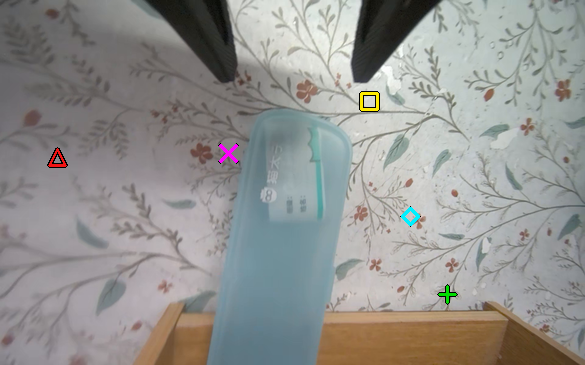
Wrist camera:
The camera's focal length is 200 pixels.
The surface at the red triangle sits 138 millimeters from the camera.
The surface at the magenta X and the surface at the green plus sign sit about 253 millimeters from each other.
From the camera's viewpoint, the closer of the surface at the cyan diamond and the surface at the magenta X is the surface at the magenta X.
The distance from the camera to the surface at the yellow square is 165 millimeters.
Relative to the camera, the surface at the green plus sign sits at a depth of 214 millimeters.
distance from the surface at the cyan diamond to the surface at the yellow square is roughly 104 millimeters
